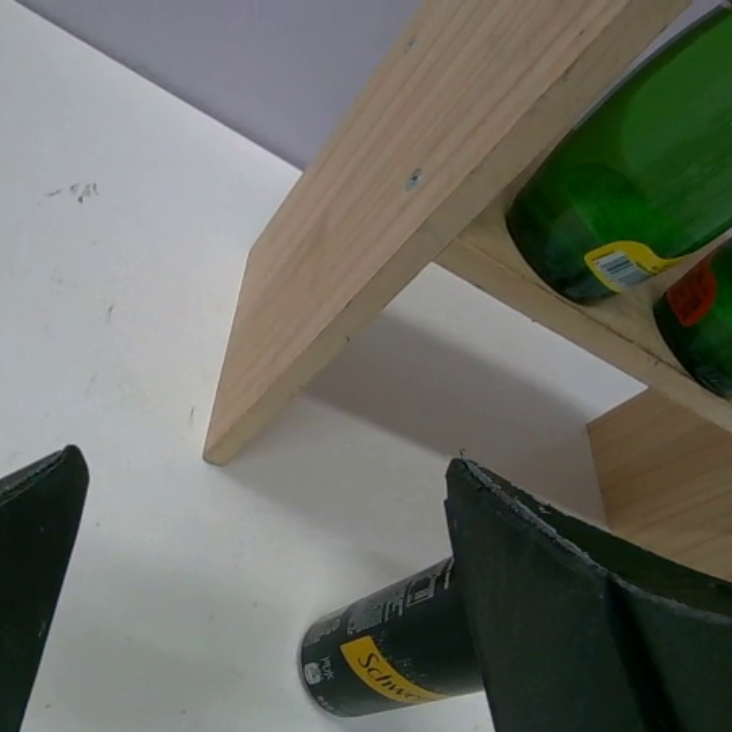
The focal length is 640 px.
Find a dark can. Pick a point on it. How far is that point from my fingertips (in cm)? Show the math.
Where the fingertips would meet: pixel (262, 469), depth ~ 14.9 cm
Dark can: pixel (396, 650), depth ~ 28.4 cm
Ahead = object depth - fingertip depth = 28.4 - 14.9 = 13.5 cm
Right of the fingertips ~ 5.5 cm
Down from the fingertips ~ 9.8 cm
Distance = sqrt(ahead**2 + right**2 + down**2) = sqrt(13.5**2 + 5.5**2 + 9.8**2) = 17.6 cm
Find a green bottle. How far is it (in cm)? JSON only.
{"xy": [700, 137], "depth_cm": 20.7}
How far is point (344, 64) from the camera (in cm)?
53.0
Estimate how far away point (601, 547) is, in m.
0.091
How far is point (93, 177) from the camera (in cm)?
45.8
